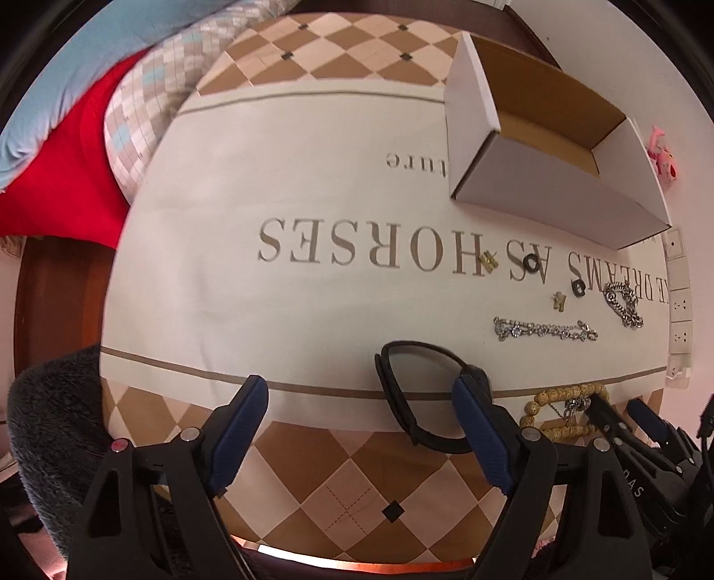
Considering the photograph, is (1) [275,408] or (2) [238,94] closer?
(1) [275,408]

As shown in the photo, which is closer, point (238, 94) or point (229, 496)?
point (229, 496)

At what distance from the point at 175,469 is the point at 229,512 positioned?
0.144 metres

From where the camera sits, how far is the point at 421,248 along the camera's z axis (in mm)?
162

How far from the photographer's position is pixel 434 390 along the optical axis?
0.497 feet

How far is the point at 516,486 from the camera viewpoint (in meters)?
0.049

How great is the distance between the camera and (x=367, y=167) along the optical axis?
16.9 centimetres

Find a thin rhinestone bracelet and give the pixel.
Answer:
(545,330)

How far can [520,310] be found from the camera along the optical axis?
158mm

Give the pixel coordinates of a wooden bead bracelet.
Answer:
(562, 411)

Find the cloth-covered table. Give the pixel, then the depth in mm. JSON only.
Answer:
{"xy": [268, 290], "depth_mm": 158}

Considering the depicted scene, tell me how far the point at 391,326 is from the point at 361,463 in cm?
8.6

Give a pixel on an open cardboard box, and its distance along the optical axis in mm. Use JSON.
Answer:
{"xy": [558, 156], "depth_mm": 98}

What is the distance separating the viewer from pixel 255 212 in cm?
16.4

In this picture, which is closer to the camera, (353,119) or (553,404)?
(553,404)

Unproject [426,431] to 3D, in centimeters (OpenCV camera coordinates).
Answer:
(3.9, 7.4, 14.2)

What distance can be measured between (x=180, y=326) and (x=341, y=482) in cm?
14.4

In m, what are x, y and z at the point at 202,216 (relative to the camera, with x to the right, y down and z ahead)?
(-0.111, -0.061, 0.164)

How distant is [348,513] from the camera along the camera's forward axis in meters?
0.140

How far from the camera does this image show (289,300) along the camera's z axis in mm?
157

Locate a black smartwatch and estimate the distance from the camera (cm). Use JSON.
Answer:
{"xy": [420, 397], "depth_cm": 15.1}

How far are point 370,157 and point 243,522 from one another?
27.5cm
